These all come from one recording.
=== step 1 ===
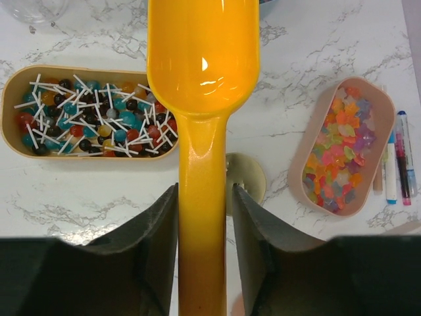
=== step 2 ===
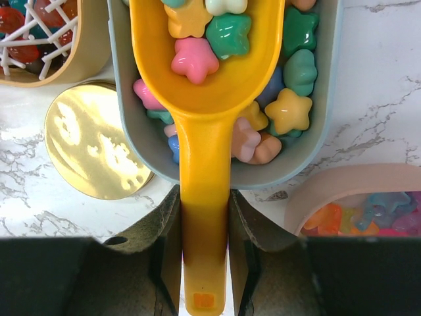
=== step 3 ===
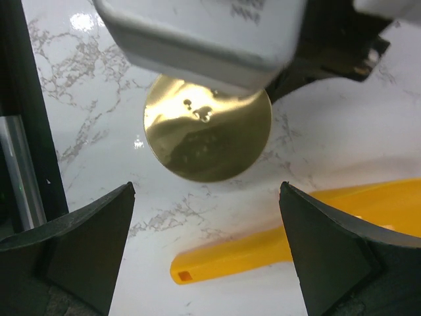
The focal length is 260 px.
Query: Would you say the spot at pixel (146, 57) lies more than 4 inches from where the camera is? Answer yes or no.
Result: no
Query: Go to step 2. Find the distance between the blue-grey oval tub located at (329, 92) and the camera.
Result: The range from the camera to the blue-grey oval tub located at (329, 92) is 4.7 inches.
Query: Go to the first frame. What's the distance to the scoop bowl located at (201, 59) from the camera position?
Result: The z-distance from the camera to the scoop bowl located at (201, 59) is 5.4 inches.
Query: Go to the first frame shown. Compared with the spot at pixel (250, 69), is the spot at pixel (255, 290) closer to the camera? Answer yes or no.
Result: yes
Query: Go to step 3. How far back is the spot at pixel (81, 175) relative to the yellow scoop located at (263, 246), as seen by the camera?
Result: How much farther the spot at pixel (81, 175) is than the yellow scoop located at (263, 246) from the camera: 1.3 inches.
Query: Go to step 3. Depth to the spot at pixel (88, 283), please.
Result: Seen from the camera, the spot at pixel (88, 283) lies at a depth of 3.7 inches.
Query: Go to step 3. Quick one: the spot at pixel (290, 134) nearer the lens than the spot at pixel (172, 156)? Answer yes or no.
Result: no
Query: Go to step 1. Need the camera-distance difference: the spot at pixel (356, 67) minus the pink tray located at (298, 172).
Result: Relative to the camera, the spot at pixel (356, 67) is deeper than the pink tray located at (298, 172) by 2.7 inches.
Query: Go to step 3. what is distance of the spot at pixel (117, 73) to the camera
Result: The estimated depth of the spot at pixel (117, 73) from the camera is 8.8 inches.
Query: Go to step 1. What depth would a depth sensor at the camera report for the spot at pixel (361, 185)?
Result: Along the camera's viewing axis, the spot at pixel (361, 185) is 13.9 inches out.
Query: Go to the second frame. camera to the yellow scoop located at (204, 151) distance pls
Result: The picture puts the yellow scoop located at (204, 151) at a depth of 4.3 inches.
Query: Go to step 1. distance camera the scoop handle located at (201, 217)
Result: The z-distance from the camera to the scoop handle located at (201, 217) is 4.7 inches.
